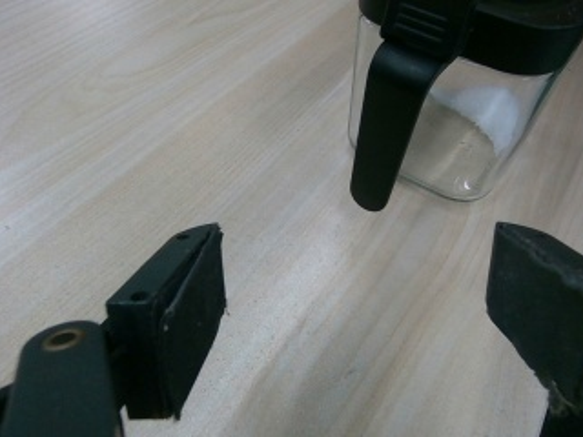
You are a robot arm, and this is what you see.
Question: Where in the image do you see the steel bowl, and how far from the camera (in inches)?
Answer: This photo doesn't show any steel bowl.

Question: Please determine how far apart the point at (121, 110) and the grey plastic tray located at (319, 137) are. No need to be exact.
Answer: No grey plastic tray in view, so I can't say.

Question: Can you tell me which is farther away, the point at (529, 315) or the point at (521, 20)?
Answer: Measured from the camera, the farther of the point at (529, 315) and the point at (521, 20) is the point at (521, 20).

